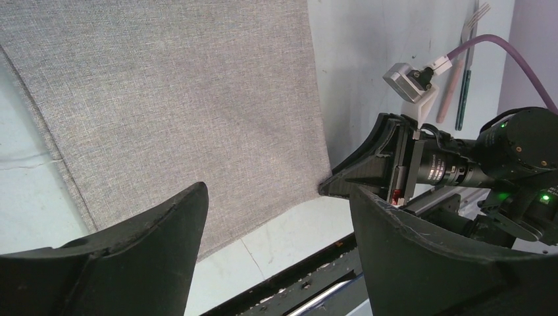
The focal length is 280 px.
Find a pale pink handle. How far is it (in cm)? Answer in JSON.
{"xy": [458, 67], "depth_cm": 50.3}
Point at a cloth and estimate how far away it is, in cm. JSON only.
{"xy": [167, 85], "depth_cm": 24.2}
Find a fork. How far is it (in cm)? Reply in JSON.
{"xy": [479, 13], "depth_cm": 51.2}
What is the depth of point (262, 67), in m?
0.289
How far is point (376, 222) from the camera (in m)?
0.108
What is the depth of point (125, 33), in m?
0.216
